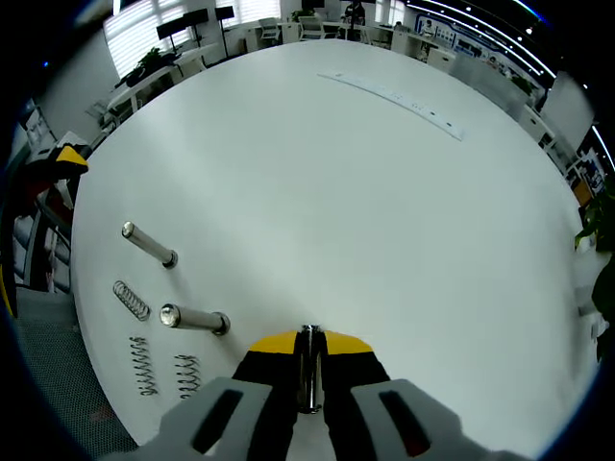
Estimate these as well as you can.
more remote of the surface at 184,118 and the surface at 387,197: The surface at 184,118
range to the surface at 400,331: 0.123 metres
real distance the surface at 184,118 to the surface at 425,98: 0.465 metres
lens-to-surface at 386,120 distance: 0.233 metres
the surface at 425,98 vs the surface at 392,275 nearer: The surface at 392,275
